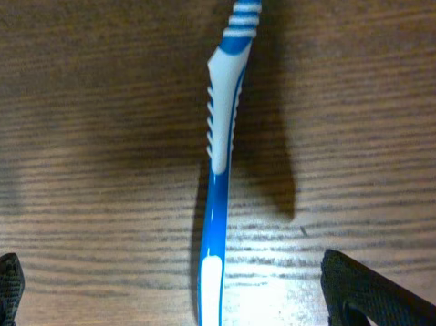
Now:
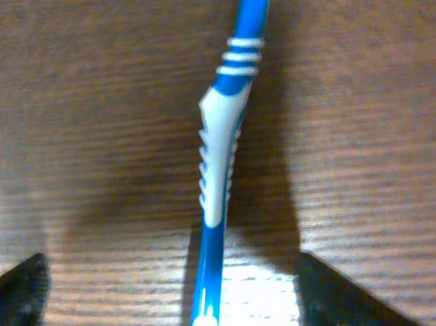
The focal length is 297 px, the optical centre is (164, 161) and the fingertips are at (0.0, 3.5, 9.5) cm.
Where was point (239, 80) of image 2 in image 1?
[241, 41]
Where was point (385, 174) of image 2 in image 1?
[371, 128]
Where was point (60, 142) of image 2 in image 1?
[82, 102]
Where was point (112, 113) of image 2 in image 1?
[129, 75]
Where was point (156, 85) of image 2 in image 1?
[168, 49]
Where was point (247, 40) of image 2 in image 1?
[249, 5]
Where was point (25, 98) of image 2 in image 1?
[51, 62]
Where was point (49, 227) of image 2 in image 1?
[71, 181]
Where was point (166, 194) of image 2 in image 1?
[177, 148]
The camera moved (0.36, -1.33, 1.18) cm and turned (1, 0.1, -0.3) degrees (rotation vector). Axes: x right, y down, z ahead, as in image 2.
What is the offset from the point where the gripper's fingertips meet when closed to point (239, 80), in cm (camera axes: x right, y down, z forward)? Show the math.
In image 1: (241, 41)
Lens distortion: small
Without the rotation = (241, 41) rotated by (-1, -0.1, 0.3) degrees = (241, 47)
Shift in y = 47 - 80 = -33 px
Pixels from centre = 47 - 161 = -114 px
Depth = (focal length · move down - pixels from centre · move ahead) / shift = (297 · (-1.33) - (-114) · 1.18) / (-33) = (-395.01 - (-134.52)) / (-33) = -260.49 / (-33) = 7.9 cm
Right of the camera = (x - centre x) · depth / focal length = (239 - 164) · 7.9 / 297 = 2.0 cm
Down from the camera = (y - centre y) · depth / focal length = (80 - 161) · 7.9 / 297 = -2.2 cm
Offset = (right, down, depth) - fingertips = (2.0, -2.2, 7.9) - (0.0, 3.5, 9.5) = (2.0, -5.7, -1.6) cm
If I closed now, would that point be between the fingertips? no
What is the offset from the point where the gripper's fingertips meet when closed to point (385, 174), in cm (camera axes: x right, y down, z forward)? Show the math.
In image 1: (371, 128)
Lens distortion: small
Without the rotation = (371, 128) rotated by (-1, -0.1, 0.3) degrees = (370, 134)
Shift in y = 134 - 174 = -40 px
Pixels from centre = 134 - 161 = -27 px
Depth = (focal length · move down - pixels from centre · move ahead) / shift = (297 · (-1.33) - (-27) · 1.18) / (-40) = (-395.01 - (-31.86)) / (-40) = -363.15 / (-40) = 9.1 cm
Right of the camera = (x - centre x) · depth / focal length = (385 - 164) · 9.1 / 297 = 6.8 cm
Down from the camera = (y - centre y) · depth / focal length = (174 - 161) · 9.1 / 297 = 0.4 cm
Offset = (right, down, depth) - fingertips = (6.8, 0.4, 9.1) - (0.0, 3.5, 9.5) = (6.8, -3.1, -0.4) cm
If I closed now, would that point be between the fingertips? no
